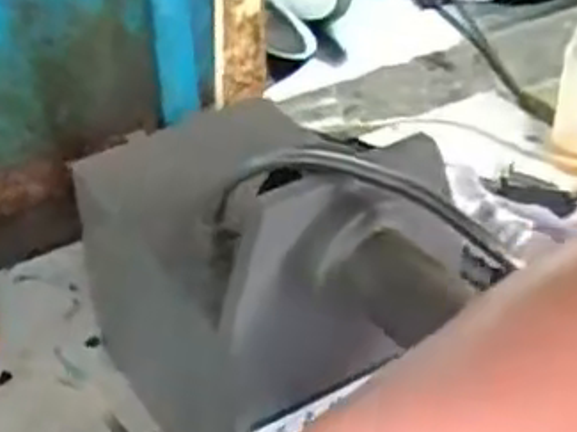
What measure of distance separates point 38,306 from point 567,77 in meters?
0.606

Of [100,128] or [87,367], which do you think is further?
[100,128]

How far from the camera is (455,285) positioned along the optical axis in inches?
26.02

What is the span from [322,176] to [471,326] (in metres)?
0.320

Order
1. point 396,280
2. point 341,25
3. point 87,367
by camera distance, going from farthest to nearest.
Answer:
point 341,25 > point 87,367 > point 396,280

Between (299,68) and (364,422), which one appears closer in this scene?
(364,422)

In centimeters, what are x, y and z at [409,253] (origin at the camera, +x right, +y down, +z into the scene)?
(7.4, 2.3, 66.6)

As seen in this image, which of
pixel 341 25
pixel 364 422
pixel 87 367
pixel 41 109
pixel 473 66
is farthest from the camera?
pixel 341 25

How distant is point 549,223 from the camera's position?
1104mm

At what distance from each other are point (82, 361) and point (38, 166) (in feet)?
1.113

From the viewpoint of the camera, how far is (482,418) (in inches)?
12.61

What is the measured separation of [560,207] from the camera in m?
1.179

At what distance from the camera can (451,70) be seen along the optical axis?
1541mm

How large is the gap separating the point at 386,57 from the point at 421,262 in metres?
1.182

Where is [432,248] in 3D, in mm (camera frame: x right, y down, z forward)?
(87, 19, 661)

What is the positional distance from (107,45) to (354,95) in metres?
0.375

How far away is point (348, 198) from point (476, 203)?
44.3cm

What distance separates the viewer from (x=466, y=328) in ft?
1.149

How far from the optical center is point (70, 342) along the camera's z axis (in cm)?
100.3

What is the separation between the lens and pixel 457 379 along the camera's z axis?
328 millimetres

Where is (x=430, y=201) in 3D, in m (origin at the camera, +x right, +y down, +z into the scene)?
(0.085, -0.009, 0.652)

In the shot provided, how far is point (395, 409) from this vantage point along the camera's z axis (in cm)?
31.2
